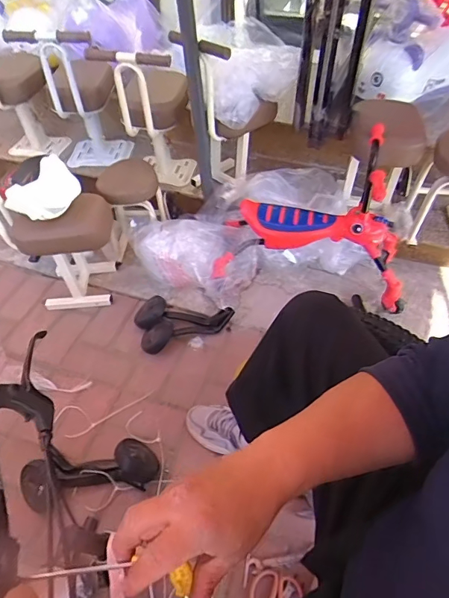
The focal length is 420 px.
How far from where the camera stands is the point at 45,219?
1075 mm

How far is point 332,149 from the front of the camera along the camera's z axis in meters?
1.450

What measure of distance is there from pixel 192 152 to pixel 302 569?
1.505 m

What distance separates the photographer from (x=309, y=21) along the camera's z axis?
2.156 m

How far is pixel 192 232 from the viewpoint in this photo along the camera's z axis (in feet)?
4.079

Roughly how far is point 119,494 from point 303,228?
2.711 ft

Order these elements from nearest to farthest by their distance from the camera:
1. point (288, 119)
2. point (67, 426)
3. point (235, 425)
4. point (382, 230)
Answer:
point (235, 425) → point (67, 426) → point (382, 230) → point (288, 119)

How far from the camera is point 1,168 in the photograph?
5.191 ft

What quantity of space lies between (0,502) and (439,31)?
1.714 metres

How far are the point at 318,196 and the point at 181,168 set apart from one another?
0.550 meters

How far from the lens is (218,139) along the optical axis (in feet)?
4.283

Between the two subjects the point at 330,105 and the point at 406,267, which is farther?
the point at 330,105

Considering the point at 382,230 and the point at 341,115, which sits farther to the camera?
the point at 341,115

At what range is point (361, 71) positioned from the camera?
1.473m

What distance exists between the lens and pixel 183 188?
152.8 centimetres

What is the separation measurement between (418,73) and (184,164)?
2.770 ft

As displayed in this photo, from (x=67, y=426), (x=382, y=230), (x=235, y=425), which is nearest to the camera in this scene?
(x=235, y=425)

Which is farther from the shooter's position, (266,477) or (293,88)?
(293,88)

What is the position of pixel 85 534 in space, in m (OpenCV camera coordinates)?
(-0.221, 0.374, 0.671)

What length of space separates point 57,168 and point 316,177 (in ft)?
2.681

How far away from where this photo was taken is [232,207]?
4.564 feet

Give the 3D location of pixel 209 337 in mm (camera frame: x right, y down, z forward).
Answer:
(-42, 111, 1227)

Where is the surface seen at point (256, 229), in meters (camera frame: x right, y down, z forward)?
(0.093, -0.204, 1.233)
